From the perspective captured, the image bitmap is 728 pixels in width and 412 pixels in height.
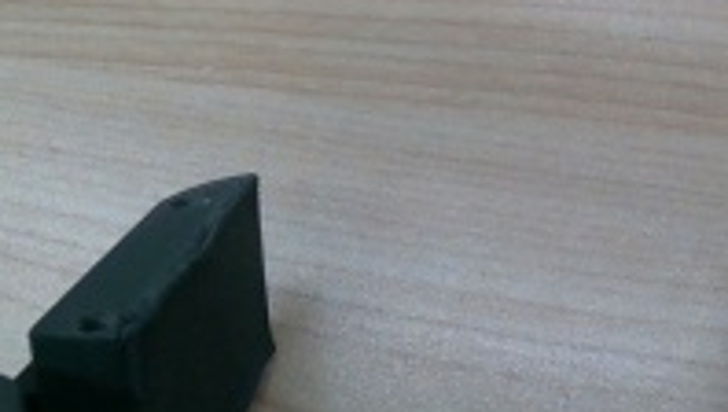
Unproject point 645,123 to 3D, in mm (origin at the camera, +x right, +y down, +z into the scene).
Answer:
(43, -12, 116)

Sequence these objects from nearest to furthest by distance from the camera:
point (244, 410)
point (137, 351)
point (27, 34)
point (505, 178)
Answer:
point (137, 351) → point (244, 410) → point (505, 178) → point (27, 34)

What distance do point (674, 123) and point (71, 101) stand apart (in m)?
0.093

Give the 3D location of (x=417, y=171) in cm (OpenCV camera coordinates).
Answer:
(0.8, -0.5, 11.7)

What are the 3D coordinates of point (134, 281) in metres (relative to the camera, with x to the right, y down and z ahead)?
(-0.019, 0.006, 0.071)

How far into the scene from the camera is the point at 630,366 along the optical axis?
0.100 meters

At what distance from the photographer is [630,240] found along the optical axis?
108 millimetres

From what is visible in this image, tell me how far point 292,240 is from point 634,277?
4.7 centimetres

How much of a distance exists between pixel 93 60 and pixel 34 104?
0.44 inches

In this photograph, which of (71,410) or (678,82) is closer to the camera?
(71,410)

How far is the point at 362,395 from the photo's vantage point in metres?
0.103

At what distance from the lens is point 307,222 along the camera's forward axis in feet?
0.379

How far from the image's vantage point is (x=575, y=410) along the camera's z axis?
98 mm

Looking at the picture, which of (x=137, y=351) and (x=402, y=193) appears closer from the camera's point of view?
(x=137, y=351)

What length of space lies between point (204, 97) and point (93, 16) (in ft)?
0.088

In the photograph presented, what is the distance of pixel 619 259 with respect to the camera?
0.107 meters

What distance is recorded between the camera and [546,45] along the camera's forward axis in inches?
4.91

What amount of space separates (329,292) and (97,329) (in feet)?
0.155

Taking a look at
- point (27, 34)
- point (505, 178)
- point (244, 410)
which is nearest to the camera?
point (244, 410)

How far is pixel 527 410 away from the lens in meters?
0.099

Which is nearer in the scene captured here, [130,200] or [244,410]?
[244,410]

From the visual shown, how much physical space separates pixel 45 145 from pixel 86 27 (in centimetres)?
2.3

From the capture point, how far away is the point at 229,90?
12.8 centimetres
